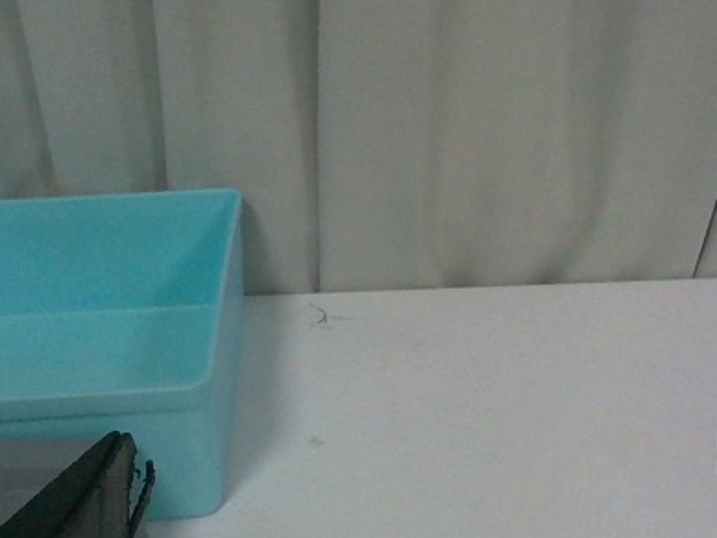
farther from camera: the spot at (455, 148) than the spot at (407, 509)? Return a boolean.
true
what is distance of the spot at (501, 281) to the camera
roughly 25 inches
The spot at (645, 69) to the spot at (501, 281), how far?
roughly 8 inches
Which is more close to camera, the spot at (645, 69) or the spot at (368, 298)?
the spot at (645, 69)
